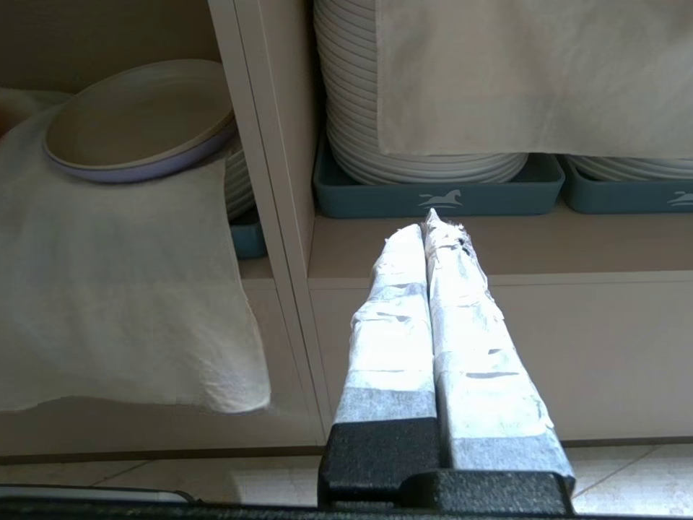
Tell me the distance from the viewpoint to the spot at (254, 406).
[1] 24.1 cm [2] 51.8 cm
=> [2] 51.8 cm
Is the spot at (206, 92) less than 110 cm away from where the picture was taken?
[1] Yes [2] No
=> [1] Yes
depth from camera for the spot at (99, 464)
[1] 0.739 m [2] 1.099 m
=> [1] 0.739 m
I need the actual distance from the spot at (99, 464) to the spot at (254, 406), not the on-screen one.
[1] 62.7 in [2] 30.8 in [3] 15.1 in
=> [3] 15.1 in
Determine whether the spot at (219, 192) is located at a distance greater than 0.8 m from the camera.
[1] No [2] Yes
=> [1] No
